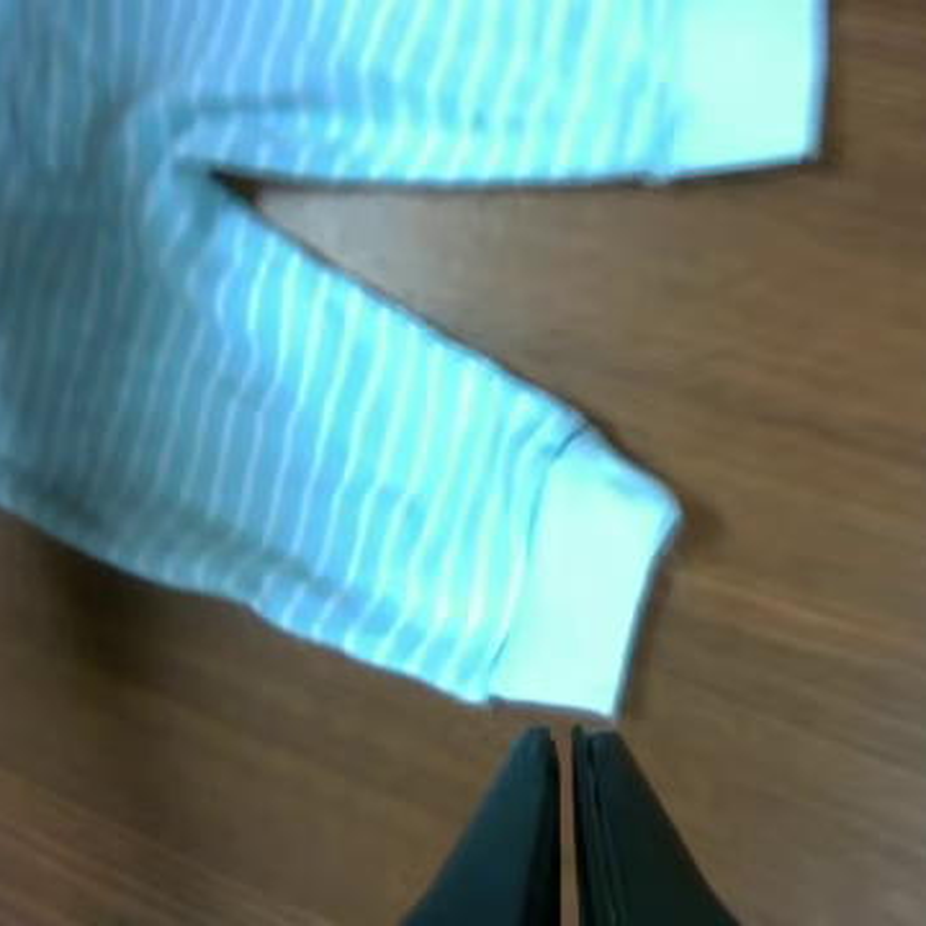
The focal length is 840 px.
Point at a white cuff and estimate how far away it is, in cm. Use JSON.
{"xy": [605, 523], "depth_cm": 20.9}
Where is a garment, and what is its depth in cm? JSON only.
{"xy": [45, 312], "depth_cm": 25.4}
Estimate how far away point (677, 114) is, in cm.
20.4
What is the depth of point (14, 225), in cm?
25.5
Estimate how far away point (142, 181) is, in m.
0.243
